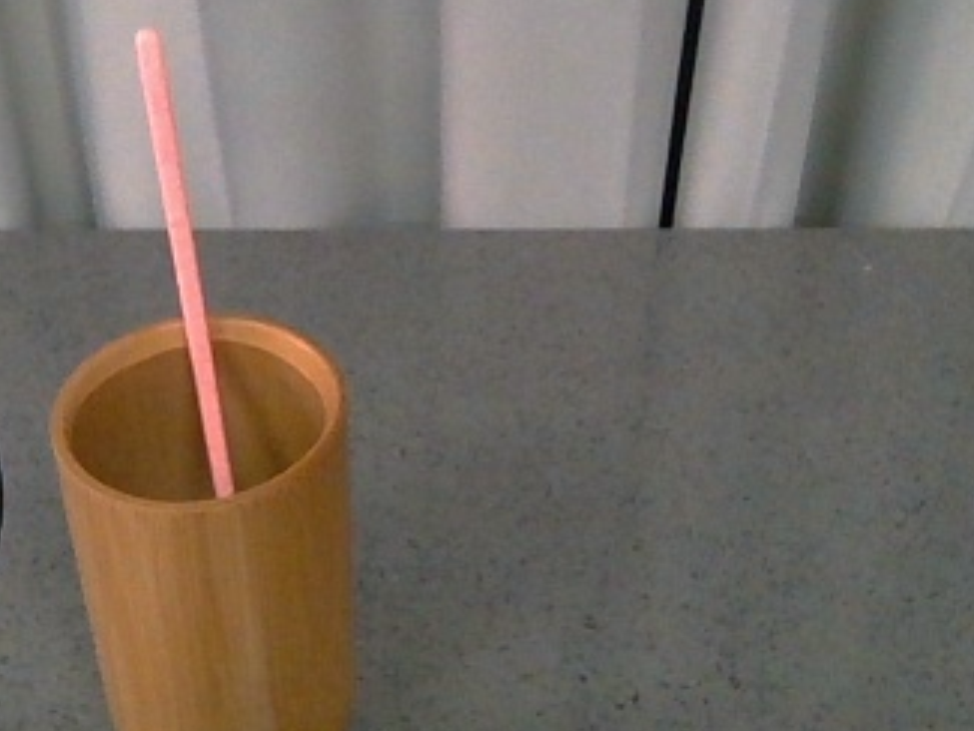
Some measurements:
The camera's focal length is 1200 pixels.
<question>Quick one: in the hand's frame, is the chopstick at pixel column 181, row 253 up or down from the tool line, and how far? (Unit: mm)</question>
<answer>125 down</answer>
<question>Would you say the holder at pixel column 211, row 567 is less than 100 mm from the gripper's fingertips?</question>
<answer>No</answer>
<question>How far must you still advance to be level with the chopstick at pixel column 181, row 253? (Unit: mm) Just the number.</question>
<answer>222</answer>
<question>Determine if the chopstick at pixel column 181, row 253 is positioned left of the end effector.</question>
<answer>Yes</answer>
